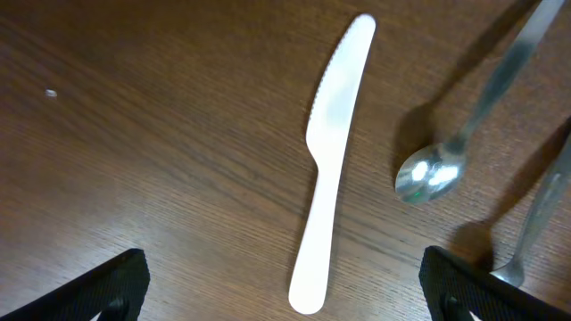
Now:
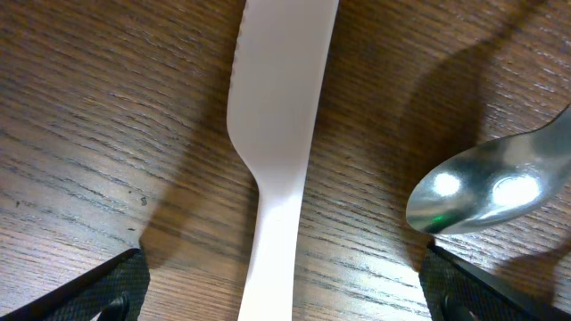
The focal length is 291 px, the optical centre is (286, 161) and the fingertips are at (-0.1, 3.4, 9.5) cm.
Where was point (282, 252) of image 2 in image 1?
[327, 211]
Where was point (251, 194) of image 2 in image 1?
[312, 176]
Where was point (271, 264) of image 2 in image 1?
[320, 219]
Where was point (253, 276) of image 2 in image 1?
[309, 228]
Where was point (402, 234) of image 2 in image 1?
[394, 204]
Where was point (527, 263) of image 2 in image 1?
[471, 228]
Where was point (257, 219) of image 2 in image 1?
[315, 191]
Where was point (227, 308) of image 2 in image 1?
[290, 251]
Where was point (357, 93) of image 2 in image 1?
[368, 124]
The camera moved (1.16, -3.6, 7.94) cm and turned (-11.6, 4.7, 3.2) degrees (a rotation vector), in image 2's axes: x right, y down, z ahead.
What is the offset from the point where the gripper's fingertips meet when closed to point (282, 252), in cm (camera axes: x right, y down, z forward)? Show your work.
Same point in image 1: (327, 211)
Lens distortion: small
Corrected for the turn = (327, 211) rotated by (11.6, -4.7, -3.2) degrees = (303, 150)
Parallax in y = 150 − 252 = -102 px
Pixels from centre = 150 − 161 = -11 px
Depth = (focal length × move down − pixels from centre × move ahead) ÷ parallax = (291 × (-3.6) − (-11) × 7.94) ÷ (-102) = (-1047.6 − (-87.34)) ÷ (-102) = -960.26 ÷ (-102) = 9.4 cm
Right of the camera = (x − centre x) × depth ÷ focal length = (282 − 286) × 9.4 ÷ 291 = -0.1 cm
Down from the camera = (y − centre y) × depth ÷ focal length = (252 − 161) × 9.4 ÷ 291 = 2.9 cm
From the fingertips = (right, down, depth) − fingertips = (-0.1, 2.9, 9.4) − (-0.1, 3.4, 9.5) = (0.0, -0.5, -0.1) cm
Between the fingers? yes
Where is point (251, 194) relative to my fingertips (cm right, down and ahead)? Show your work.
Same point in image 1: (312, 176)
Lens distortion: small
Corrected for the turn = (312, 176) rotated by (11.6, -4.7, -3.2) degrees = (287, 116)
Parallax in y = 116 − 194 = -78 px
Pixels from centre = 116 − 161 = -45 px
Depth = (focal length × move down − pixels from centre × move ahead) ÷ parallax = (291 × (-3.6) − (-45) × 7.94) ÷ (-78) = (-1047.6 − (-357.3)) ÷ (-78) = -690.3 ÷ (-78) = 8.8 cm
Right of the camera = (x − centre x) × depth ÷ focal length = (251 − 286) × 8.8 ÷ 291 = -1.1 cm
Down from the camera = (y − centre y) × depth ÷ focal length = (194 − 161) × 8.8 ÷ 291 = 1.0 cm
From the fingertips = (right, down, depth) − fingertips = (-1.1, 1.0, 8.8) − (-0.1, 3.4, 9.5) = (-1.0, -2.4, -0.7) cm
Between the fingers? no
